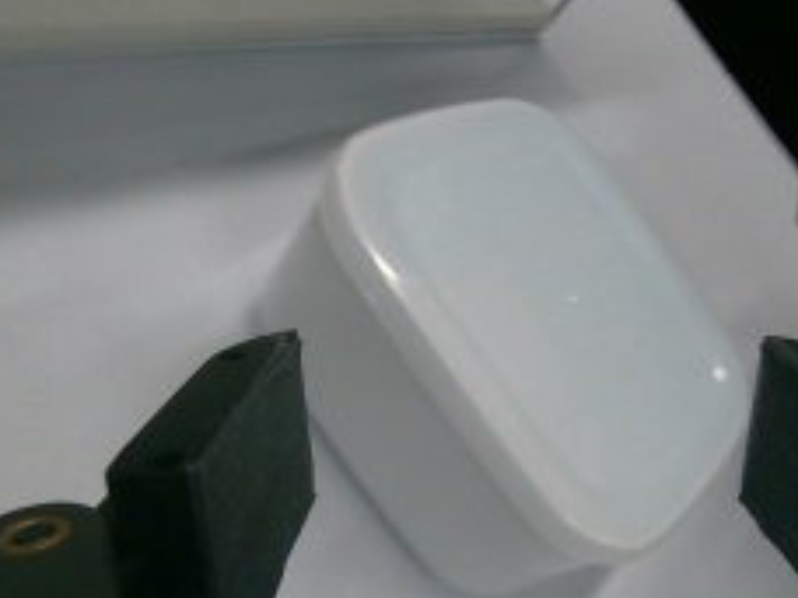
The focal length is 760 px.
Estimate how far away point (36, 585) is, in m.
0.064
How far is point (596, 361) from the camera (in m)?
0.196
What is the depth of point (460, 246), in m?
0.184
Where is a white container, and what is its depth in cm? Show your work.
Location: (526, 389)
Opposite edges: (350, 145), (646, 548)
Span in pixels = √((646 − 350)² + (548 − 145)²) = 500 px
Actual span ≈ 11.7 cm
Distance from the camera = focal length × actual span / span in pixels = 760 × 11.7 / 500 = 17.8 cm
